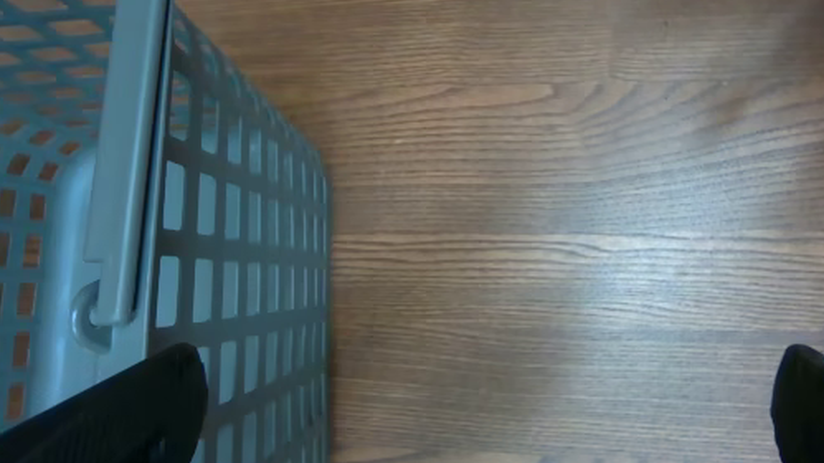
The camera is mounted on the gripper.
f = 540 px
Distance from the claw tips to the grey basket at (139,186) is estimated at 12.2 cm.
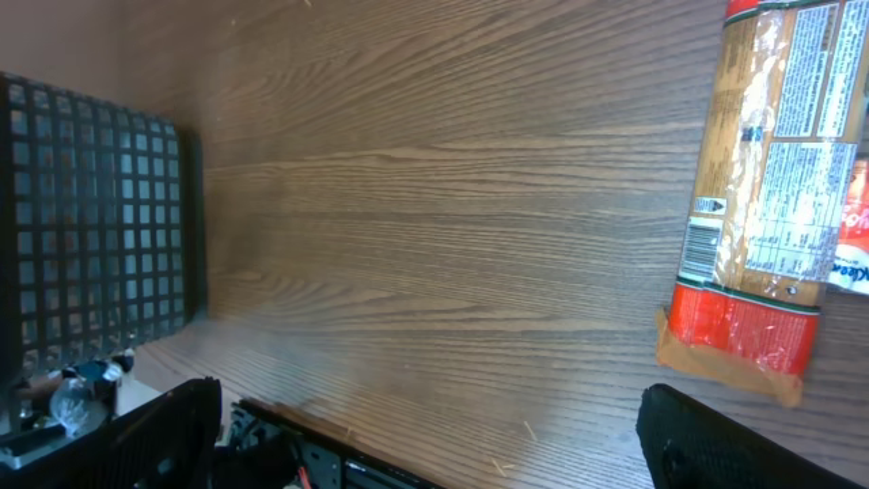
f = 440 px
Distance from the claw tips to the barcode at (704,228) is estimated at 28.4 cm.
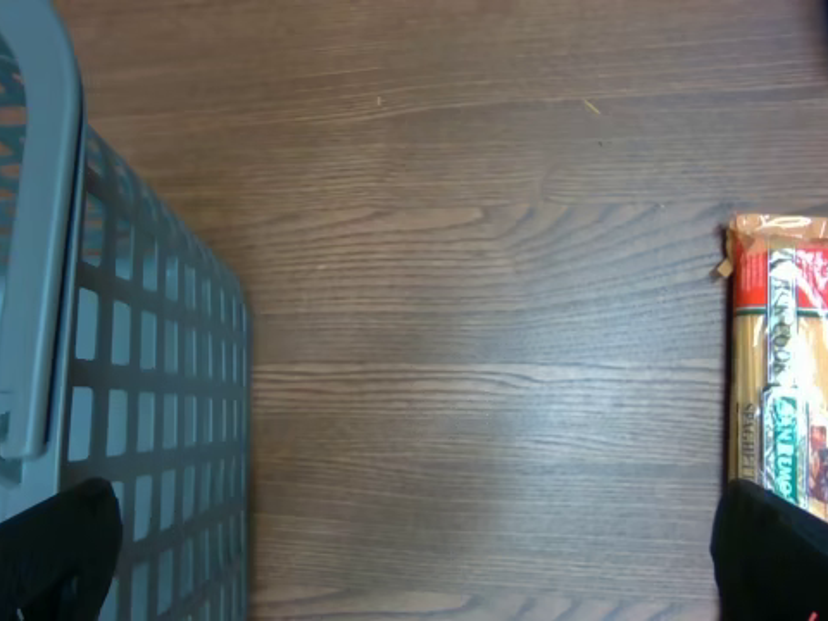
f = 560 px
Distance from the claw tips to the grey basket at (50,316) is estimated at 12.2 cm.
